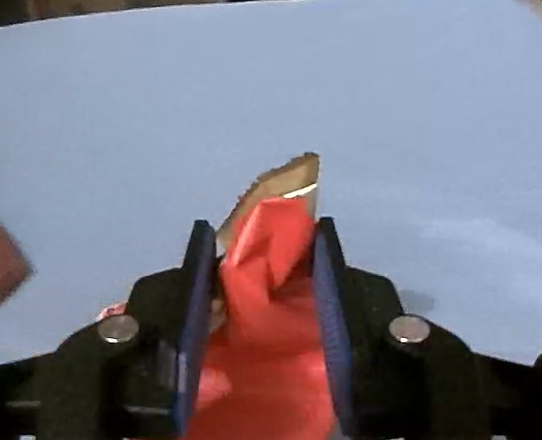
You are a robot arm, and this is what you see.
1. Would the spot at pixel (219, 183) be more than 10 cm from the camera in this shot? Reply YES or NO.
YES
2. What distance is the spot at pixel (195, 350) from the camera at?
8.9 cm
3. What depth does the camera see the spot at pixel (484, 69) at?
30.9 cm
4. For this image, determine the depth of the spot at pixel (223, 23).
35.3 cm
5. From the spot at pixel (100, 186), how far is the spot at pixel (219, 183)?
6.5 cm
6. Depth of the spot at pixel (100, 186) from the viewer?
26.5 cm
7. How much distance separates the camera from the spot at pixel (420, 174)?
25.9 cm
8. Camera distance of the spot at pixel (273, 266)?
11.8 cm
